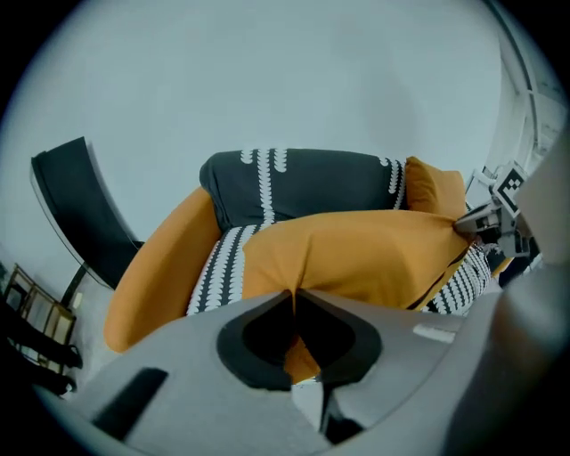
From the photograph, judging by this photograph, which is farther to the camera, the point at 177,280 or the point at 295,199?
the point at 295,199

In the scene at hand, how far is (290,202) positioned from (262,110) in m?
0.386

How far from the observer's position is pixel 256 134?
1.552 ft

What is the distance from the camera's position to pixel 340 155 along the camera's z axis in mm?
496

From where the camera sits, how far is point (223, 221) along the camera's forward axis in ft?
1.779

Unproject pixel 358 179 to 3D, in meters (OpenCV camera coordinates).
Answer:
(0.301, -0.200, 0.517)

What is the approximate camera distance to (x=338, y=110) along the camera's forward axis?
425mm

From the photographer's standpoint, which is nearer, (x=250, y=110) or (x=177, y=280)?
(x=177, y=280)

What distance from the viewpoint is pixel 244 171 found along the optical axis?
48.8 centimetres

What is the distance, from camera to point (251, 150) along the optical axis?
48.5 centimetres

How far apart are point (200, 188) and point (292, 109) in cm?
47.7

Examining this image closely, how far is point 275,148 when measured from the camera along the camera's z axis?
50.1cm

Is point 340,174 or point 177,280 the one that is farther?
point 340,174

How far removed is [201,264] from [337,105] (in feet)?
2.555

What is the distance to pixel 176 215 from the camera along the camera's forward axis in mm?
335

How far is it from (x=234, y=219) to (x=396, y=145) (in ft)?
2.797

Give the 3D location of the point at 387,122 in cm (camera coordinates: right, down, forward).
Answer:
(45.5, -47.3, 43.4)

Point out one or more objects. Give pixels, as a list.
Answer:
- orange cushion [374,258]
